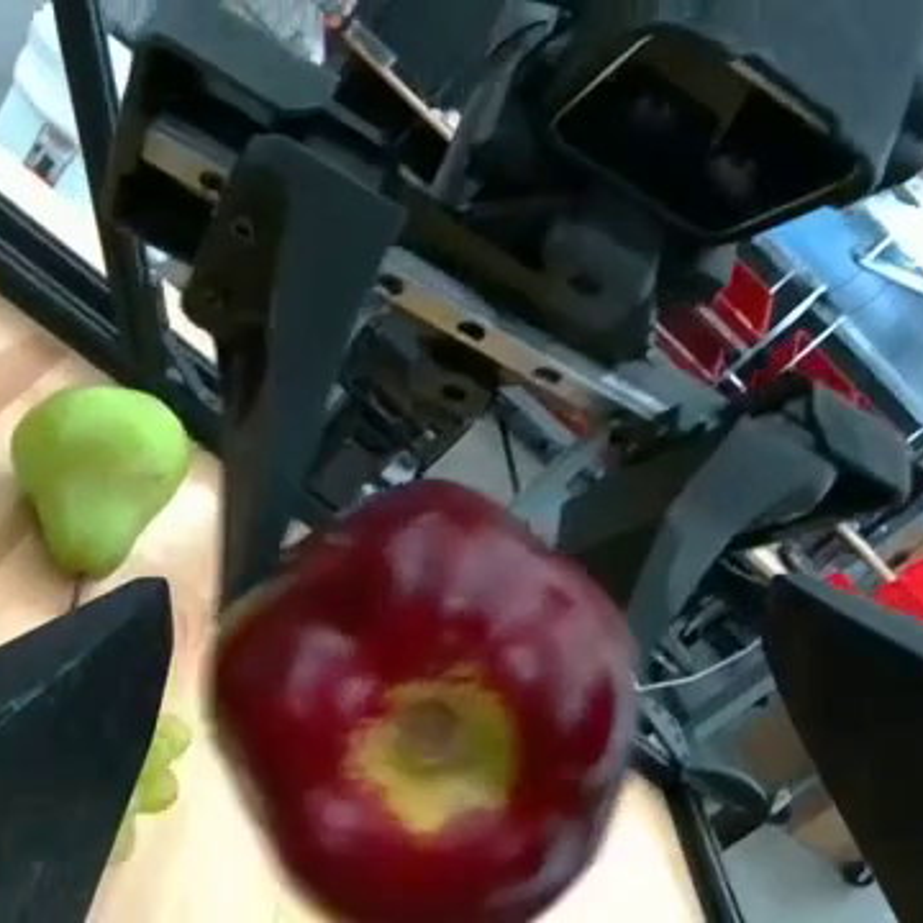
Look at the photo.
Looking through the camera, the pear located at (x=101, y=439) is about 35.2 cm away.
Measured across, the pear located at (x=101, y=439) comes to 6.9 cm.
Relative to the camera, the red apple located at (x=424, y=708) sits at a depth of 9.9 cm.
